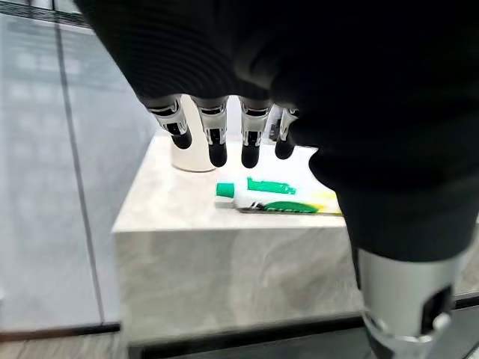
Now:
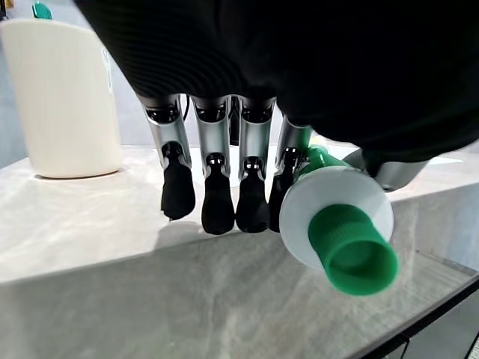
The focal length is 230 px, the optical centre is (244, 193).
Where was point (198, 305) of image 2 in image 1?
[255, 243]
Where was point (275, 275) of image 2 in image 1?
[299, 239]
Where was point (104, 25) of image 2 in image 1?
on the gripper
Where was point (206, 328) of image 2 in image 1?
[256, 257]
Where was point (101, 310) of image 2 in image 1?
[214, 233]
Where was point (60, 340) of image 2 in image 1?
[196, 242]
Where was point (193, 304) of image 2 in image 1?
[253, 242]
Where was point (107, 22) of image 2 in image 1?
on the gripper
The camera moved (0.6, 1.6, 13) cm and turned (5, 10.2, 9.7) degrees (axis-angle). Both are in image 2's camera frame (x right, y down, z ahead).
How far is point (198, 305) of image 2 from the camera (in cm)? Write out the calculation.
In image 1: (255, 243)
Lens distortion: small
With the camera's turn undone = (255, 243) rotated by (-5, -10.2, -9.7) degrees = (224, 266)
Parallax in y = 266 − 305 = -39 px
Pixels from centre = 266 − 193 = 73 px
Depth = (focal length × move down − pixels from centre × move ahead) ÷ parallax = (230 × 1.6 − 73 × 13) ÷ (-39) = (368 − 949) ÷ (-39) = -581 ÷ (-39) = 14.9 cm
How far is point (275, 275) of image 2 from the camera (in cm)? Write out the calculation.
In image 1: (299, 239)
Lens distortion: small
With the camera's turn undone = (299, 239) rotated by (-5, -10.2, -9.7) degrees = (266, 252)
Parallax in y = 252 − 275 = -23 px
Pixels from centre = 252 − 193 = 59 px
Depth = (focal length × move down − pixels from centre × move ahead) ÷ parallax = (230 × 1.6 − 59 × 13) ÷ (-23) = (368 − 767) ÷ (-23) = -399 ÷ (-23) = 17.3 cm
